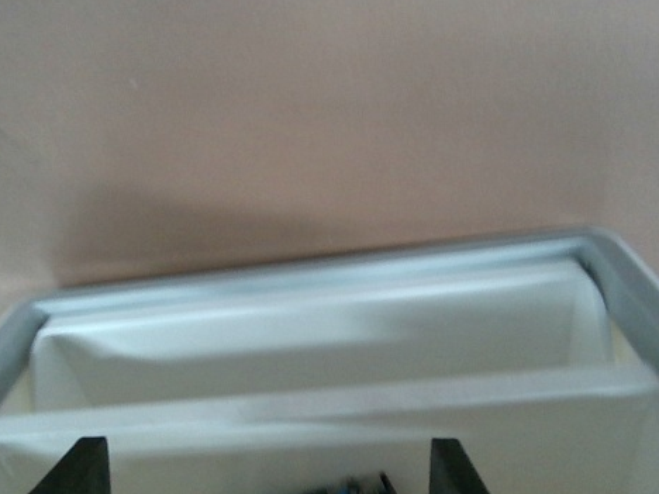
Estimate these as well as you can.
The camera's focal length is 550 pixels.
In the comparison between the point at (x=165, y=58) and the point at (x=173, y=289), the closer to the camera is the point at (x=165, y=58).
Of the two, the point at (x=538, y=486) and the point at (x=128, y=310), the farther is the point at (x=128, y=310).
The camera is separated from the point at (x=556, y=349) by 25.5 centimetres.
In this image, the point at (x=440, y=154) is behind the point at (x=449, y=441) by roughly 8.5 centimetres.
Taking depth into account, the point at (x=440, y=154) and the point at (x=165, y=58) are 11.8 centimetres apart.
